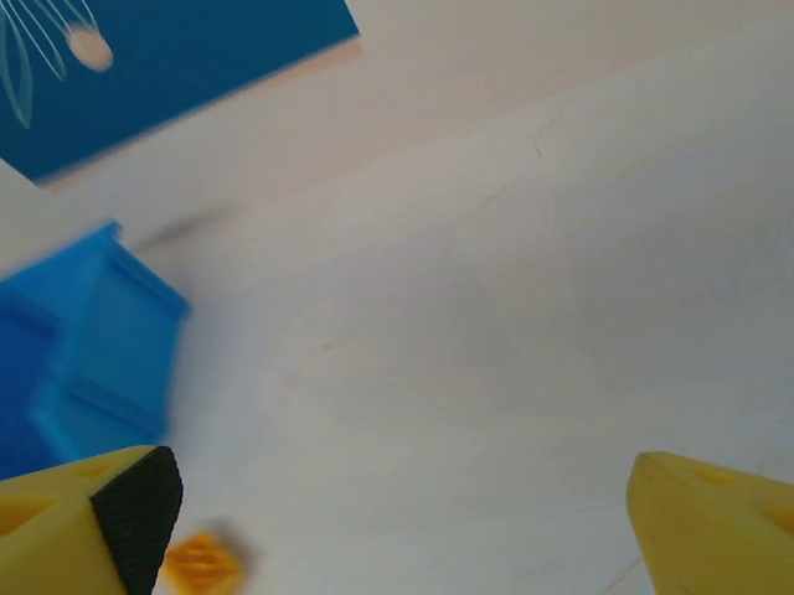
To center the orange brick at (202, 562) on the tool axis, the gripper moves 13 cm left and 22 cm down.
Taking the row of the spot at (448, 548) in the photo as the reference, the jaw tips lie above it.
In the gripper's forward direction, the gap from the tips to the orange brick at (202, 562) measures 13 cm.
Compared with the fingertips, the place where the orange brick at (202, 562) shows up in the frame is lower.
